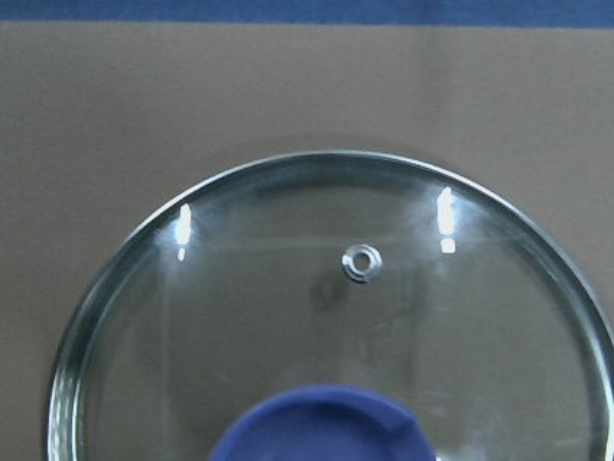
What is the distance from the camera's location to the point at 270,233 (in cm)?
20.5

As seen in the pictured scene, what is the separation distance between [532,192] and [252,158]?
8.5cm

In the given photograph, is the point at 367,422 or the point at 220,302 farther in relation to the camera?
the point at 220,302

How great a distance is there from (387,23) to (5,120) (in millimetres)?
121

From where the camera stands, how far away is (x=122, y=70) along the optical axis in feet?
0.671

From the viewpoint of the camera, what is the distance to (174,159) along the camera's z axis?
0.206m

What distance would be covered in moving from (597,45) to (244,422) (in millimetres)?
147

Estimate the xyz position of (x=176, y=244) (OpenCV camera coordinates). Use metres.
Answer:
(-0.040, 0.004, 0.207)

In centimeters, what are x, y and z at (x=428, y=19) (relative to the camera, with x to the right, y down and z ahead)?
(3.6, -6.3, 19.8)

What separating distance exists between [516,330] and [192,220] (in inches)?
4.08

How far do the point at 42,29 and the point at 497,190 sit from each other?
0.147 metres

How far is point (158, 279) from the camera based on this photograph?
20.8cm

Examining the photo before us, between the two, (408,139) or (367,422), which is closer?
(367,422)

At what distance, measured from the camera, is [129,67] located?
0.671ft

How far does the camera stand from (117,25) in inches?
8.02

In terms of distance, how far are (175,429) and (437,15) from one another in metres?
0.150

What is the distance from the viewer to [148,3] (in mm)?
203

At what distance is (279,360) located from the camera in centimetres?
20.9

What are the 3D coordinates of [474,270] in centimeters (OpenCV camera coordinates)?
(5.1, 1.2, 20.3)

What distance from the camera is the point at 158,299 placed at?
20.9 centimetres

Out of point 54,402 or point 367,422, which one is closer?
point 367,422
